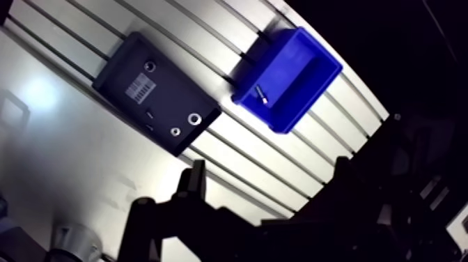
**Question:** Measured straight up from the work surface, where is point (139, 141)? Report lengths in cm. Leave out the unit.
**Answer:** 0.0

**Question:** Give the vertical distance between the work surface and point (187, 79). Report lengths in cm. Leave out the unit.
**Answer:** 1.7

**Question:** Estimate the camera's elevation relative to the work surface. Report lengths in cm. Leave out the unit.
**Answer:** 46.8

